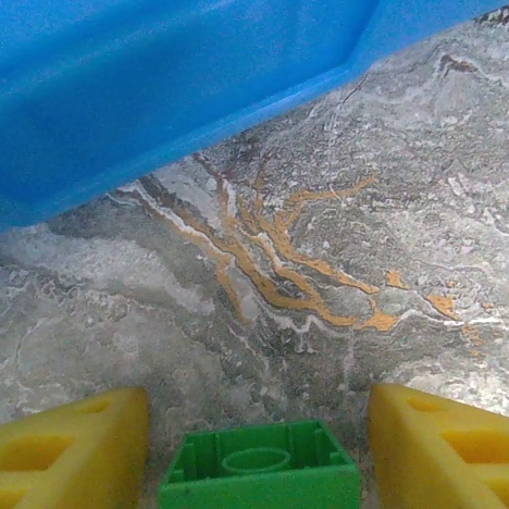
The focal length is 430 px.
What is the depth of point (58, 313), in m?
0.100
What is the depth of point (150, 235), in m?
0.103
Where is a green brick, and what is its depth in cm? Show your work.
Pixel: (261, 471)
Endpoints: (171, 464), (355, 464)
Size in the image = 355 - 171 = 184 px
Real size: about 3.1 cm
Depth = focal length * real size / size in the image = 430 * 3.1 / 184 = 7.2 cm
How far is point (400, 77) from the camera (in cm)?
11.0
